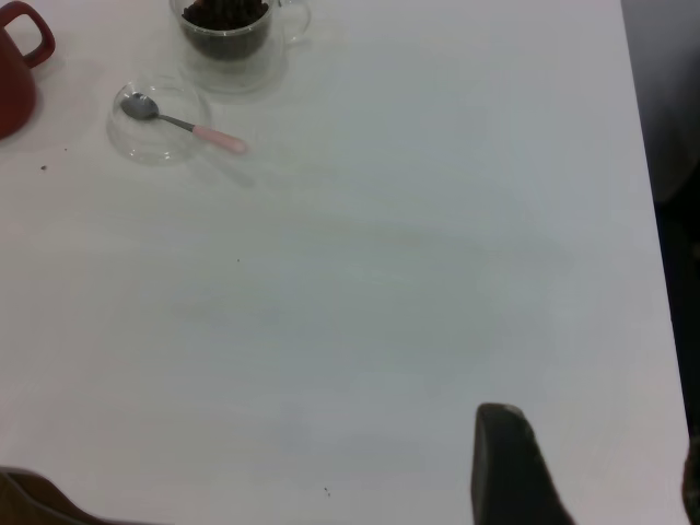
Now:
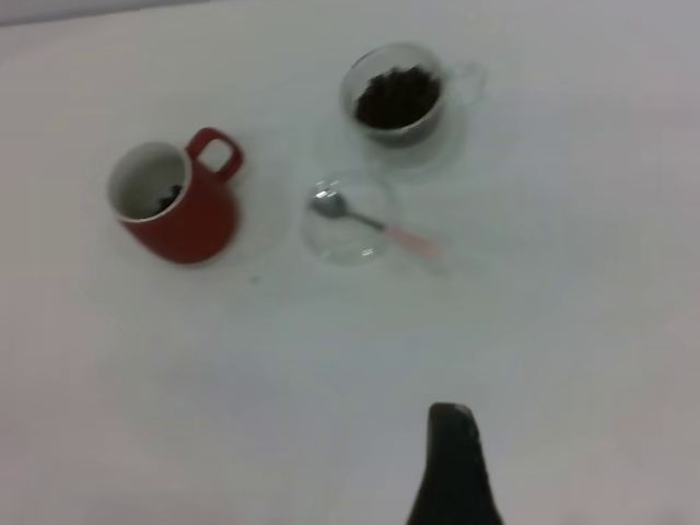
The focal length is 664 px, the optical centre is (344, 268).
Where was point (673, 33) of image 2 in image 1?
[468, 22]
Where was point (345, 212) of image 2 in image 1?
[154, 116]
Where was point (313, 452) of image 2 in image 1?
[85, 334]
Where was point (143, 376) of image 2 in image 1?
out of view
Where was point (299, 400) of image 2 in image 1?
[77, 284]
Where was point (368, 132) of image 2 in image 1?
[189, 31]
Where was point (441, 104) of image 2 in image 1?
[266, 18]
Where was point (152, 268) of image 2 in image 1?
out of view
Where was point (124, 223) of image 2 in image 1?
out of view
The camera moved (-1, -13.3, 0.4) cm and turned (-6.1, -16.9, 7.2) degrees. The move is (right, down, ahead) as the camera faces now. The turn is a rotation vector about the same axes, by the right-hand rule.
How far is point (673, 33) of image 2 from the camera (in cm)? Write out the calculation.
In image 1: (468, 22)
Lens distortion: small
With the camera's turn undone = (468, 22) rotated by (6.1, 16.9, -7.2) degrees = (658, -123)
Shift in y = -123 - 33 = -156 px
Pixels from centre = -123 - 268 = -391 px
Depth = (focal length · move down - pixels from centre · move ahead) / shift = (664 · (-13.3) - (-391) · 0.4) / (-156) = (-8831.2 - (-156.4)) / (-156) = -8674.8 / (-156) = 55.6 cm
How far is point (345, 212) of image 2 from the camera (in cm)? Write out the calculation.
In image 1: (154, 116)
Lens distortion: small
With the camera's turn undone = (154, 116) rotated by (6.1, 16.9, -7.2) degrees = (331, 60)
Shift in y = 60 - 212 = -152 px
Pixels from centre = 60 - 268 = -208 px
Depth = (focal length · move down - pixels from centre · move ahead) / shift = (664 · (-13.3) - (-208) · 0.4) / (-152) = (-8831.2 - (-83.2)) / (-152) = -8748 / (-152) = 57.6 cm
